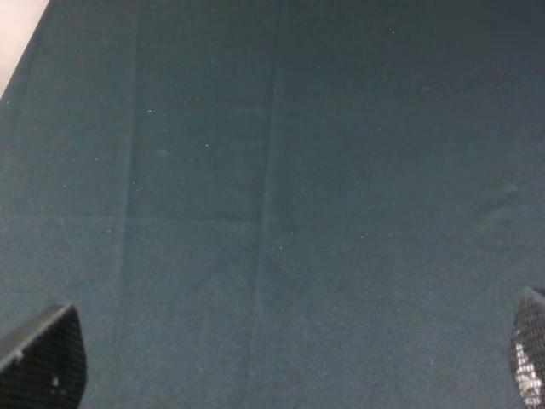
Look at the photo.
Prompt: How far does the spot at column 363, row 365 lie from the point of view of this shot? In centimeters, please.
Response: approx. 33.3 centimeters

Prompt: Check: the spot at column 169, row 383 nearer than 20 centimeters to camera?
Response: no

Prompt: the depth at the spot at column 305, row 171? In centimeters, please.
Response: approx. 41.0 centimeters

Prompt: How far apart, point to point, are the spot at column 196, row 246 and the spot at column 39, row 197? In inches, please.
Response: approx. 4.9 inches

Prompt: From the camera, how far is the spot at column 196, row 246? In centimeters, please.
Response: approx. 37.2 centimeters

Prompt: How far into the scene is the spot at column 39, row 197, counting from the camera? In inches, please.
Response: approx. 15.3 inches

